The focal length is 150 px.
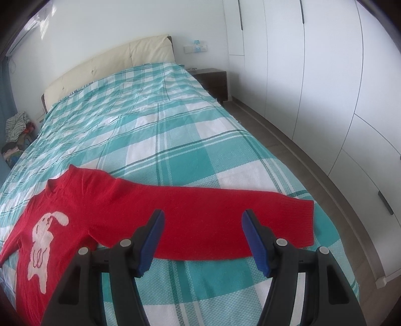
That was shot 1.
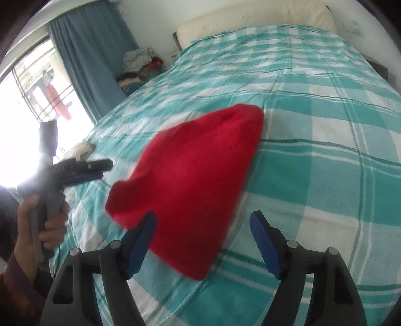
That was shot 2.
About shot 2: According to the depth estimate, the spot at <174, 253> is 14.7 cm from the camera.
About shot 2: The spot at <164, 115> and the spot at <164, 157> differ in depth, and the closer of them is the spot at <164, 157>.
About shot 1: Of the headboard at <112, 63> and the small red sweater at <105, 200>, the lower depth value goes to the small red sweater.
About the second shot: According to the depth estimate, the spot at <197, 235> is 15.4 cm from the camera.
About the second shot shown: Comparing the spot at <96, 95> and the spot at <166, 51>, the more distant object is the spot at <166, 51>.
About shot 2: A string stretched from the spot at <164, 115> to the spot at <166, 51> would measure 195.3 cm.
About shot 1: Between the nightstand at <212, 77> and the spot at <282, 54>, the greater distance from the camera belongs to the nightstand at <212, 77>.
